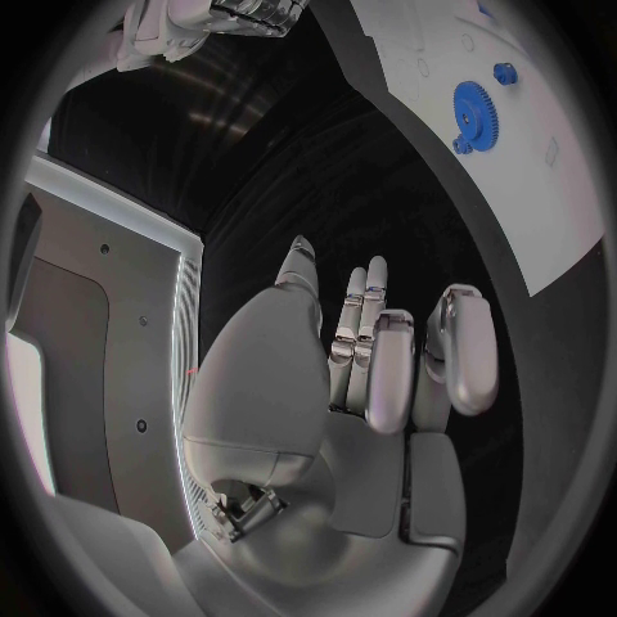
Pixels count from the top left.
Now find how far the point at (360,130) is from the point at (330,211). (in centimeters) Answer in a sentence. The segment joining the point at (330,211) and the point at (360,130) has a length of 40.4 centimetres.
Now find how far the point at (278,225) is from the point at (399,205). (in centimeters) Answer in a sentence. The segment joining the point at (399,205) and the point at (278,225) has a length of 59.7 centimetres.
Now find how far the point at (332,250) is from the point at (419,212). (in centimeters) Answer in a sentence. The segment joining the point at (419,212) and the point at (332,250) has a length of 34.6 centimetres.
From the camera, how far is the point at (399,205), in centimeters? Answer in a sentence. From the viewpoint of this photo, the point at (399,205) is 52.3 centimetres away.
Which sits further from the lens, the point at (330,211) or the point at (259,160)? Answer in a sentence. Of the point at (259,160) and the point at (330,211), the more remote from the camera is the point at (259,160).
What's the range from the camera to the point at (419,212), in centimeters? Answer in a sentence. From the lens, the point at (419,212) is about 48.3 centimetres away.
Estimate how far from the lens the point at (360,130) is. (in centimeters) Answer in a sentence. The point at (360,130) lies at roughly 65.8 centimetres from the camera.
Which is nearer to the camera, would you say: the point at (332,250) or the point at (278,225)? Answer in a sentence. When the point at (332,250) and the point at (278,225) are compared by distance to the camera, the closer is the point at (332,250).
